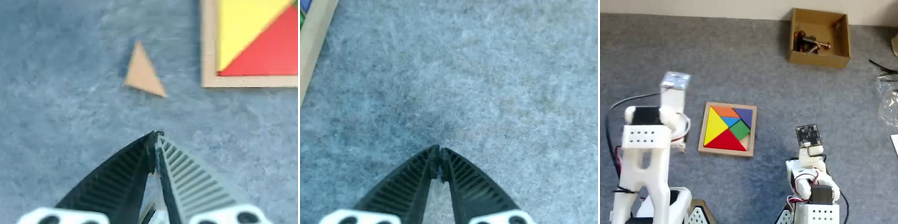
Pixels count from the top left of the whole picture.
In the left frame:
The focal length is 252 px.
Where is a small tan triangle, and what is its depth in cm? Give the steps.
Pixel: (143, 74)
Edges: (124, 82), (153, 68)
Apparent size = √((153 − 124)² + (82 − 68)²) = 32 px
True size ≈ 2.6 cm
Depth = focal length × true size ÷ apparent size = 252 × 2.6 ÷ 32 = 20.5 cm
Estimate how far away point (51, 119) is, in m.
0.22
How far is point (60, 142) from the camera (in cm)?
22.5
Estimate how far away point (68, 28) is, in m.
0.19
